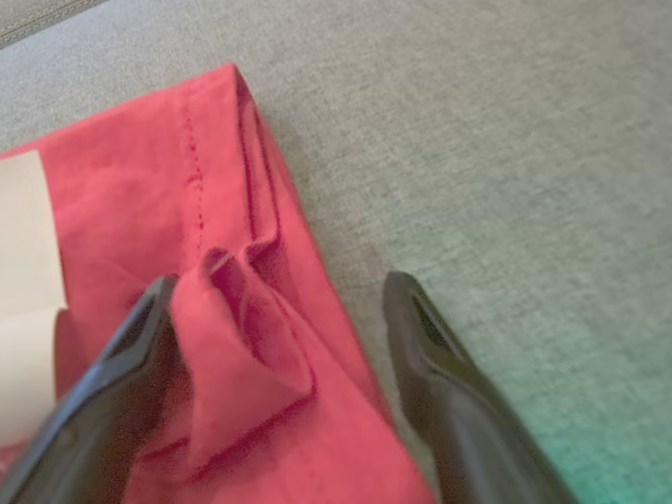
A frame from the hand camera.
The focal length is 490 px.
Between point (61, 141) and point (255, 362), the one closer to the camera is point (255, 362).
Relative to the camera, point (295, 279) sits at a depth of 101 mm.
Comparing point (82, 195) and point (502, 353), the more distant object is point (82, 195).
